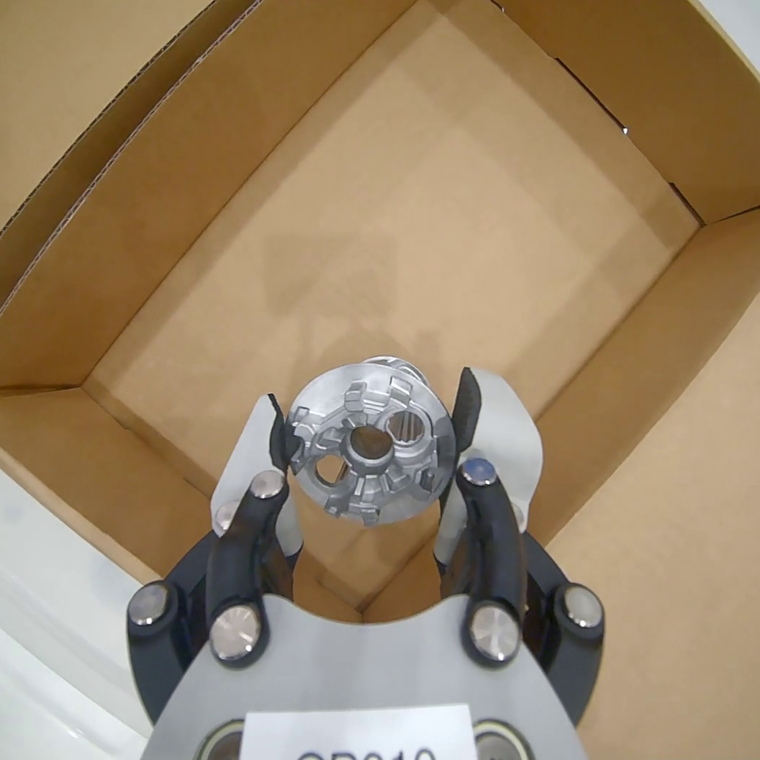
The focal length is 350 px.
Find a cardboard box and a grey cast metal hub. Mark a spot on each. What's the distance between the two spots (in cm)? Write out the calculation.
Cardboard box: at (355, 181), depth ~ 18.1 cm
Grey cast metal hub: at (374, 458), depth ~ 11.7 cm
Difference across the image ~ 13.3 cm
Depth difference = 18.1 - 11.7 = 6.4 cm
Straight-line distance = sqrt(difference across the image**2 + depth difference**2) = sqrt(13.3**2 + 6.4**2) = 14.8 cm
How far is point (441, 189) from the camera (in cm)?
18.5
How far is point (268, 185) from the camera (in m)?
0.18
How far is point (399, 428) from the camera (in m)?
0.12
